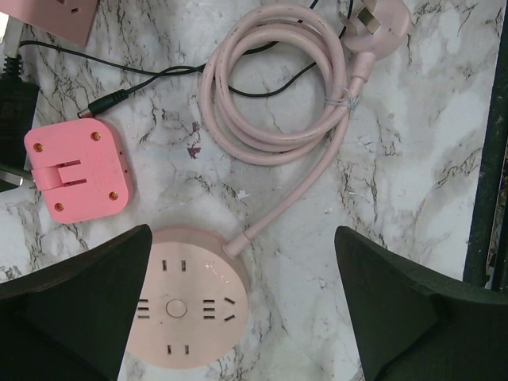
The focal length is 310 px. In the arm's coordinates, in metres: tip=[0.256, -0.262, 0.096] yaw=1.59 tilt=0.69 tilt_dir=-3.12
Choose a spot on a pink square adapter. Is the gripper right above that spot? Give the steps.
Pink square adapter: at (82, 172)
Where the gripper would land: (247, 200)
Gap right in the picture: about -0.107 m
Gap up in the picture: about 0.022 m
Picture right, in the arm's axes = (cos(yaw), sin(yaw)) = (cos(1.59), sin(1.59)) = (-0.019, 1.000)
Picture up, in the arm's axes = (-sin(yaw), cos(yaw)) = (-1.000, -0.019)
Move = gap right * picture right + gap up * picture up = -0.107 * (-0.019, 1.000) + 0.022 * (-1.000, -0.019) = (-0.020, -0.107) m
New position = tip + move = (0.256, -0.262) + (-0.020, -0.107) = (0.236, -0.369) m
Distance to move = sqrt((-0.020)^2 + (-0.107)^2) = 0.109 m
Lined up (within 0.02 m)? 0.109 >= 0.02, so no
